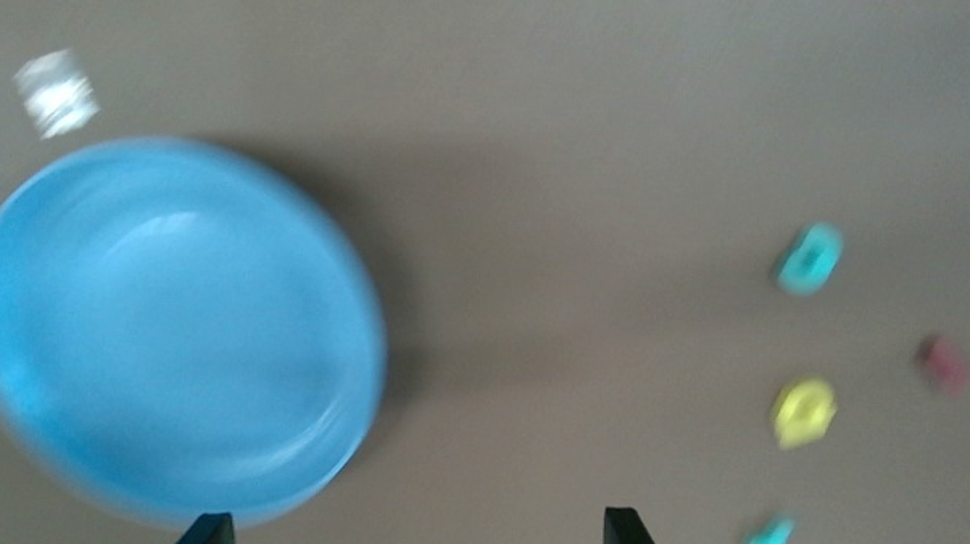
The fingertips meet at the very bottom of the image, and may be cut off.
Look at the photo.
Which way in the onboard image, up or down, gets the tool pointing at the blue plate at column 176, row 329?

up

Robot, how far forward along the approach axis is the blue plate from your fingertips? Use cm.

15.2

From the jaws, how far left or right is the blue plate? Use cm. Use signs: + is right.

-13.4

